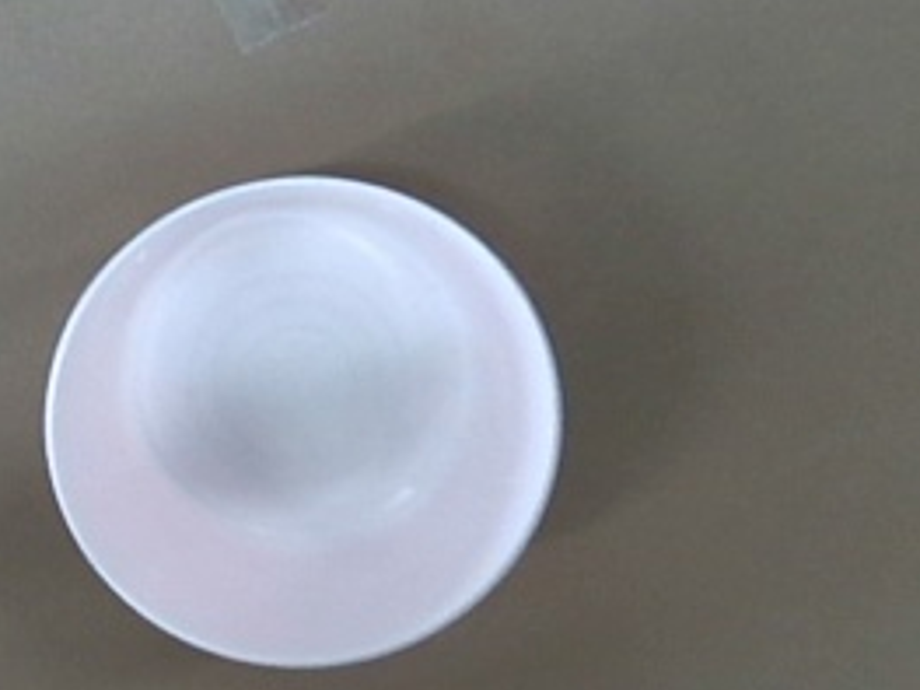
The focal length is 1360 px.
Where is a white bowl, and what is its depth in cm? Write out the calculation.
Position in the image: (306, 383)
Opposite edges: (47, 422), (557, 422)
Apparent span = 557 − 47 = 510 px
Physical span ≈ 12.3 cm
Depth = focal length × physical span / apparent span = 1360 × 12.3 / 510 = 32.8 cm
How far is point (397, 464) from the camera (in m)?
0.357
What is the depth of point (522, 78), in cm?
33.4
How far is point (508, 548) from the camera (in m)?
0.328
